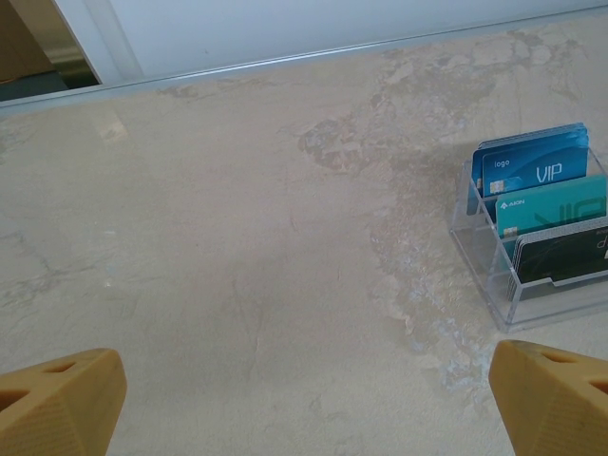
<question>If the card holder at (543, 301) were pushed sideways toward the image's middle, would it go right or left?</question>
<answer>left</answer>
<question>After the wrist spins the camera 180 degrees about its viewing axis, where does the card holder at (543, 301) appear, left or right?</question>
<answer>left</answer>
